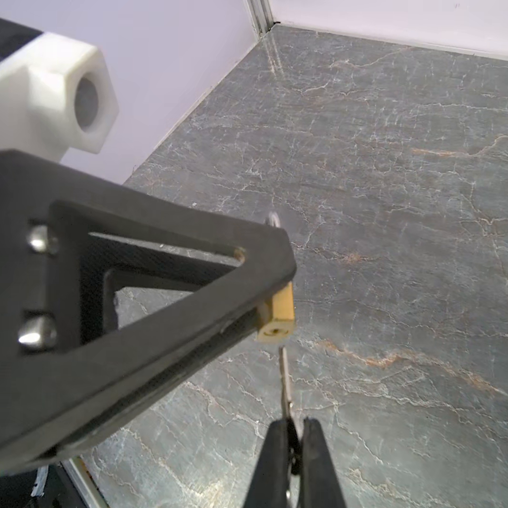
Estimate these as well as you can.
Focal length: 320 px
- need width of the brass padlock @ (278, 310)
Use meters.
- Around 0.012 meters.
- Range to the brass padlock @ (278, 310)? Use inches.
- Around 3.8 inches.
